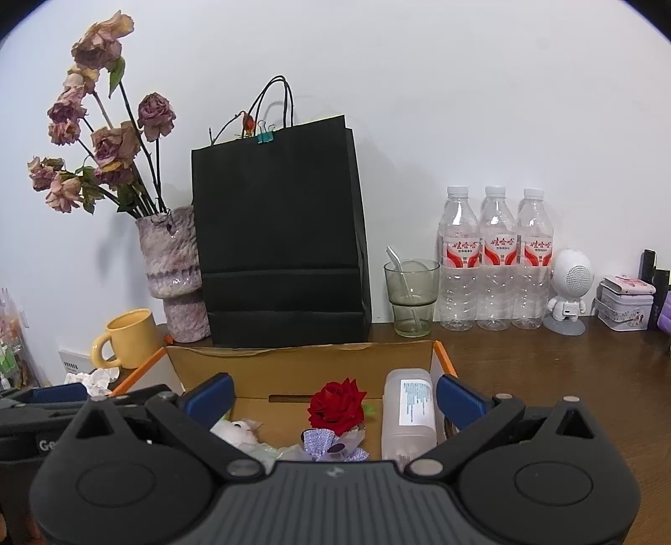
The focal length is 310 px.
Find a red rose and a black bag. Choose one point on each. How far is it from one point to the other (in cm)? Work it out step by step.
Red rose: pixel (336, 409), depth ≈ 26.8 cm
Black bag: pixel (278, 208), depth ≈ 40.5 cm
Offset in the image plane ≈ 23.6 cm
Depth offset = 40.5 - 26.8 = 13.7 cm
Straight-line distance = √(offset in the image plane² + depth offset²) = √(23.6² + 13.7²) = 27.3 cm
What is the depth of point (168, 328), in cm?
53.2
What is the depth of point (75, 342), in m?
0.813
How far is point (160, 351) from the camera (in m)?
0.335
